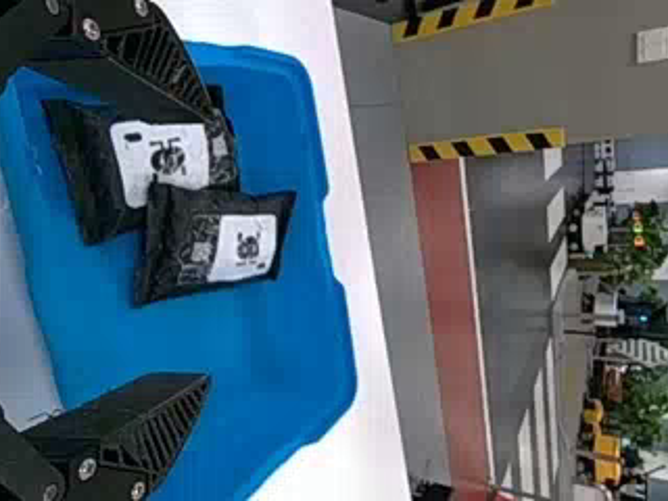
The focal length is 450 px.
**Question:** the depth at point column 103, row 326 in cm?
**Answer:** 32.4 centimetres

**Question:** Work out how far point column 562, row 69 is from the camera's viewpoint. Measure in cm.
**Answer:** 192.7 centimetres

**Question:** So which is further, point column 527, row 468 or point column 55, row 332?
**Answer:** Point column 527, row 468

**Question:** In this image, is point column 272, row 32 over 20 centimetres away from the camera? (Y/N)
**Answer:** Y

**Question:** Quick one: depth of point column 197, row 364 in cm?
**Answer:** 38.8 centimetres

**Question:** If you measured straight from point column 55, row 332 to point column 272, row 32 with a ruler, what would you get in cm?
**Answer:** 34.6 centimetres

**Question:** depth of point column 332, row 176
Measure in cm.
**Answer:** 55.2 centimetres

